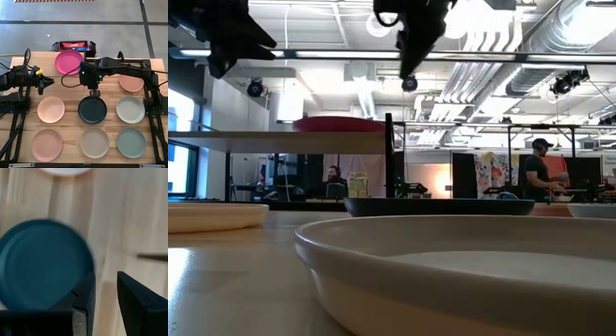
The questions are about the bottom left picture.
[request] How far forward must the end effector still travel before its fingertips draw level with the charcoal plate @ <41, 263>?
[reply] Approximately 18.3 centimeters
[request] does the tool need to go right to center on the charcoal plate @ <41, 263>
[reply] Nope
